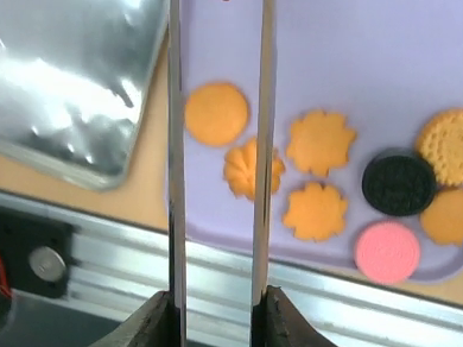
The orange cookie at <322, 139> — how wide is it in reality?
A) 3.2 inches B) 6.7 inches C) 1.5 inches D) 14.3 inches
C)
